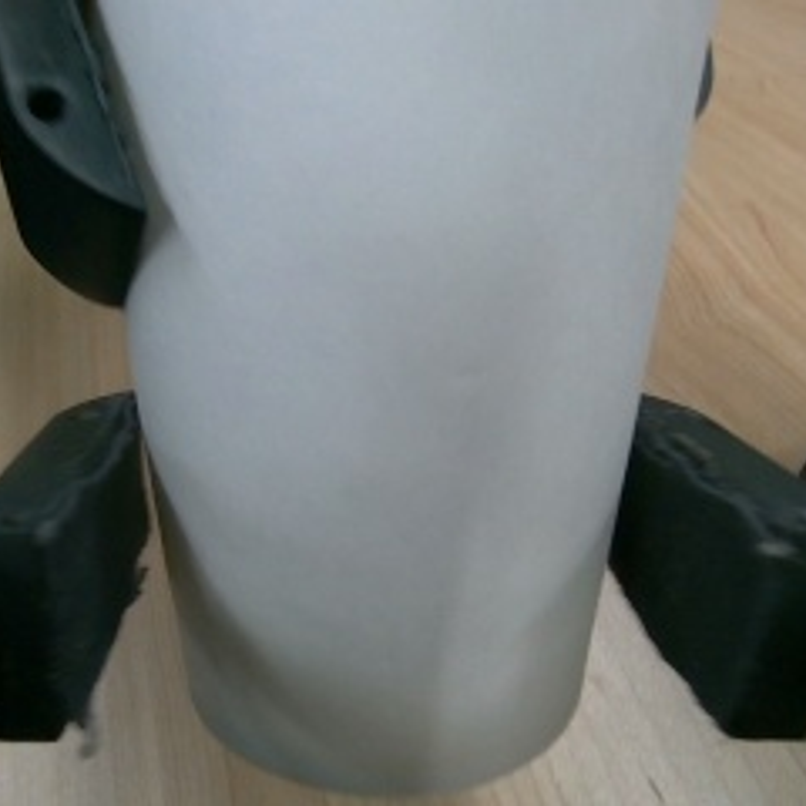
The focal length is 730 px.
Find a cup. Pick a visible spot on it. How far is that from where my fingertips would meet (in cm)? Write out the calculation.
Where the fingertips would meet: pixel (368, 445), depth ≈ 11.2 cm
Cup: pixel (391, 387), depth ≈ 6.2 cm
Forward = object depth − fingertip depth = 6.2 − 11.2 = -5.0 cm
Right of the fingertips ≈ -0.2 cm
Down from the fingertips ≈ -0.8 cm
Distance = √(forward² + right² + down²) = √((-5.0)² + (-0.2)² + (-0.8)²) = 5.1 cm
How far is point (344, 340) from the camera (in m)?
0.061
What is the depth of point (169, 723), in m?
0.184
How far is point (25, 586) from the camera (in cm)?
6.6
